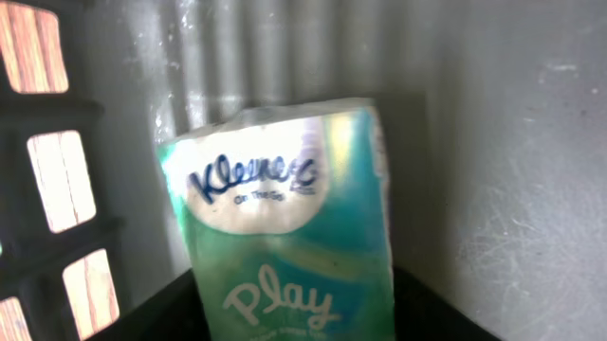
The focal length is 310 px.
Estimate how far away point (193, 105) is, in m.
0.094
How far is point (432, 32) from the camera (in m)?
0.079
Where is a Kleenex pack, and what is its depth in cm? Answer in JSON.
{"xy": [277, 176], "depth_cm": 6.3}
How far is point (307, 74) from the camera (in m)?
0.087
